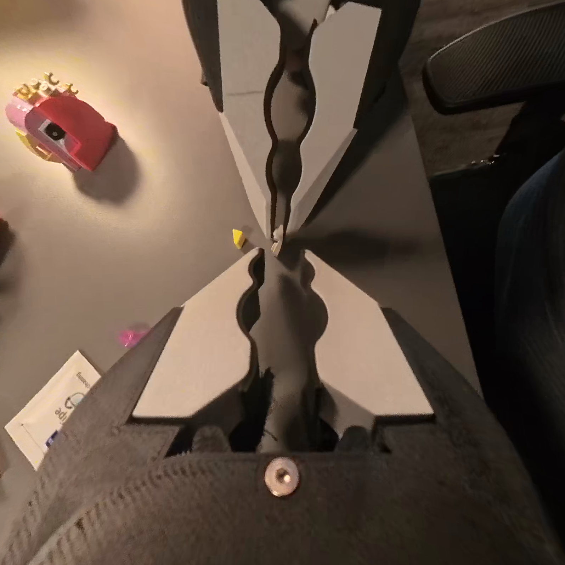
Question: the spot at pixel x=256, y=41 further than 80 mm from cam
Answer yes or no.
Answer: Yes

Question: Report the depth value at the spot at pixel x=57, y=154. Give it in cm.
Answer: About 17.5 cm

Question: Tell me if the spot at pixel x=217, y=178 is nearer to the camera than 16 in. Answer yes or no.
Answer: Yes

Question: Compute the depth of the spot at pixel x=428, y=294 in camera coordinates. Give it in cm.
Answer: About 14.9 cm

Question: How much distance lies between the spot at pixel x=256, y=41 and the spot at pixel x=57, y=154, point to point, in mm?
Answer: About 142 mm

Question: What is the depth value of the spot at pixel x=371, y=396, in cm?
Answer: About 6.8 cm

